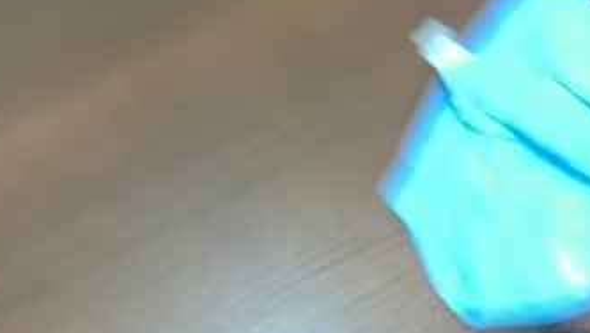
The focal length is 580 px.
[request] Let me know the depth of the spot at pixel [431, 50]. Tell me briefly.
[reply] It's about 18.0 inches away.
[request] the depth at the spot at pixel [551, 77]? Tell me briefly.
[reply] Close to 16.8 inches.
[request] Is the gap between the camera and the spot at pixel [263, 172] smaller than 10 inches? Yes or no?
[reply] no
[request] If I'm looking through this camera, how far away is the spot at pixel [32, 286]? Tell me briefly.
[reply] Somewhere near 16.0 inches.
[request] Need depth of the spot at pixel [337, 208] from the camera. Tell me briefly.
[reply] It's roughly 16.1 inches from the lens.
